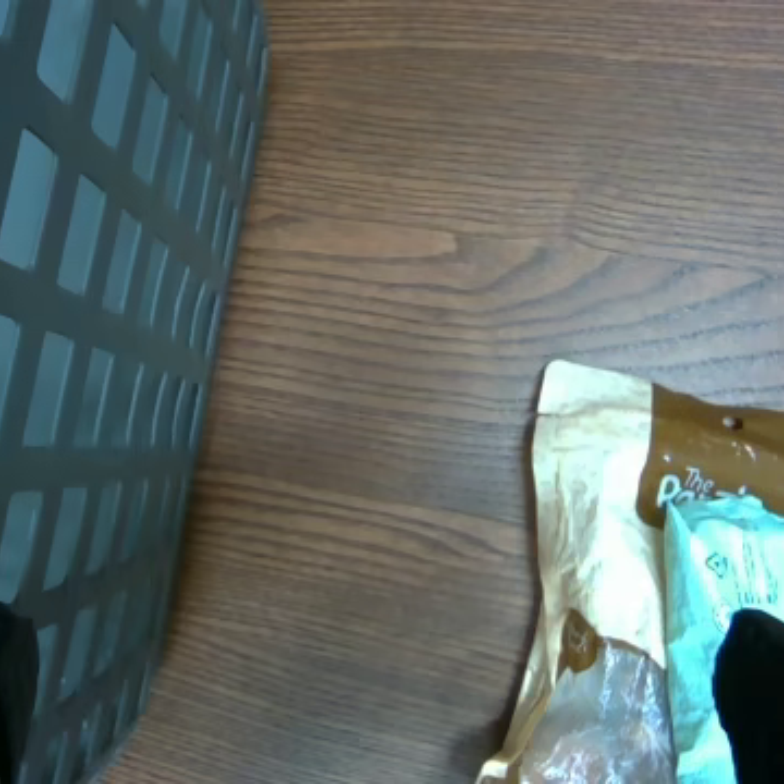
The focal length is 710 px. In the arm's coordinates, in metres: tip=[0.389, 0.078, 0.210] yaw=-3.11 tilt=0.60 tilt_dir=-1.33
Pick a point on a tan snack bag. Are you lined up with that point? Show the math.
Tan snack bag: pixel (643, 447)
Where the gripper would land if lowered vertically: (428, 534)
Offset right in the image ≈ 0.084 m
Offset up in the image ≈ 0.036 m
Image right, in the arm's axes = (cos(yaw), sin(yaw)) = (cos(-3.11), sin(-3.11)) = (-1.000, -0.032)
Image up, in the arm's axes = (-sin(yaw), cos(yaw)) = (0.032, -1.000)
Move = offset right * image right + offset up * image up = 0.084 * (-1.000, -0.032) + 0.036 * (0.032, -1.000) = (-0.083, -0.039) m
Goal = tip + move = (0.389, 0.078) + (-0.083, -0.039) = (0.306, 0.039) m
Length of the move = sqrt((-0.083)^2 + (-0.039)^2) = 0.092 m
Lined up (within 0.02 m)? 0.092 >= 0.02, so no
